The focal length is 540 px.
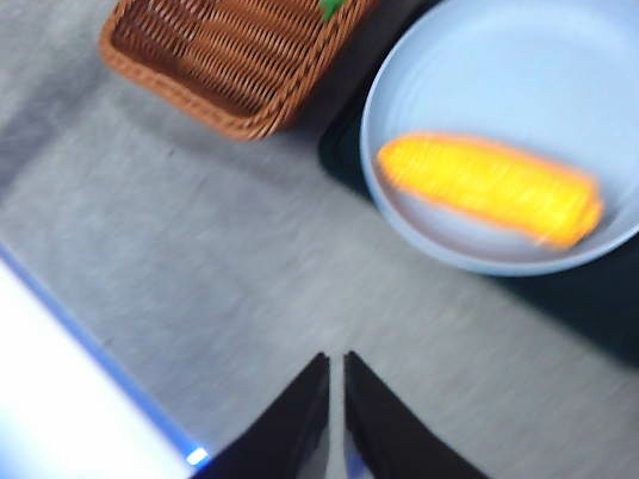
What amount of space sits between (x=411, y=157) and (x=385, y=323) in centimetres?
10.8

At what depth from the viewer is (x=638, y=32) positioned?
328 mm

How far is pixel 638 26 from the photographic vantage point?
0.327 m

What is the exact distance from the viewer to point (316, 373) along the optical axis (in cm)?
10.7

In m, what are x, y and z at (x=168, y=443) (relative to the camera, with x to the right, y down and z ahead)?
(-0.102, 0.138, 0.368)

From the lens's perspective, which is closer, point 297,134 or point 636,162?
point 636,162

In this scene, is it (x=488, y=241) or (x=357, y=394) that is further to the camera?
(x=488, y=241)

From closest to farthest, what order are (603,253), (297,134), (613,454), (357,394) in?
1. (357,394)
2. (613,454)
3. (603,253)
4. (297,134)

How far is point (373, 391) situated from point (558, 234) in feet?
0.758

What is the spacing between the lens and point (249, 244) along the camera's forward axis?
0.399m

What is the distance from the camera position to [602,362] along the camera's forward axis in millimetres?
299

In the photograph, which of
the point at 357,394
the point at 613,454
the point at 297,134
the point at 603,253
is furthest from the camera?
the point at 297,134

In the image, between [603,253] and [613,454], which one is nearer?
[613,454]

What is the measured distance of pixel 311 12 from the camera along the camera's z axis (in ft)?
1.433

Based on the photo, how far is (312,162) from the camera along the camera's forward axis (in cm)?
40.4

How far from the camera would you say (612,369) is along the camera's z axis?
0.974 feet

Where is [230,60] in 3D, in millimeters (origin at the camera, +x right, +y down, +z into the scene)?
(-73, -149, 448)

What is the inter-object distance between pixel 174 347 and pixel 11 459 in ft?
0.481

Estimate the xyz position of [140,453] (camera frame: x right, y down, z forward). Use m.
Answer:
(-0.122, 0.146, 0.371)

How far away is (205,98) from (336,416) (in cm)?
24.1

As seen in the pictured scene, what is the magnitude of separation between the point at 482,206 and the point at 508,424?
0.126m

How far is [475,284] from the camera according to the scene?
13.26 inches

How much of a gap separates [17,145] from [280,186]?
28.1cm
